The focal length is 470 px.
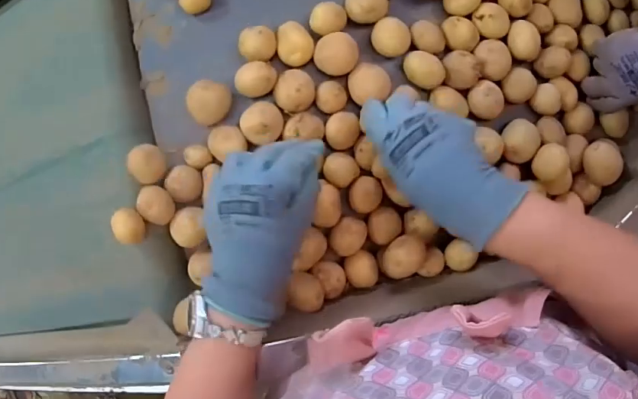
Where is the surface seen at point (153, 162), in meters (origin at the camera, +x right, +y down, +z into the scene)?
(-0.173, -0.042, 0.470)

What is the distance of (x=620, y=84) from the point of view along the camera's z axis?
1.458ft

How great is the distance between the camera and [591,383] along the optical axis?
0.222 m

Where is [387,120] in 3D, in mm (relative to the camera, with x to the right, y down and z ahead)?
(59, -69, 405)

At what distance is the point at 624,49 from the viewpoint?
1.393 feet

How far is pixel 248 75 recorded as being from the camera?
1.538ft

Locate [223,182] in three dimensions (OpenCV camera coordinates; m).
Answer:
(-0.080, -0.015, 0.389)

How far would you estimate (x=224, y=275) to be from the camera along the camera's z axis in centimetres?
37.4

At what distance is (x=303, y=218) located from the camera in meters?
0.414

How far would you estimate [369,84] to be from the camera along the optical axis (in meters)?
0.471

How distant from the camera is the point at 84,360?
463mm

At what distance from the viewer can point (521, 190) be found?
1.152 feet
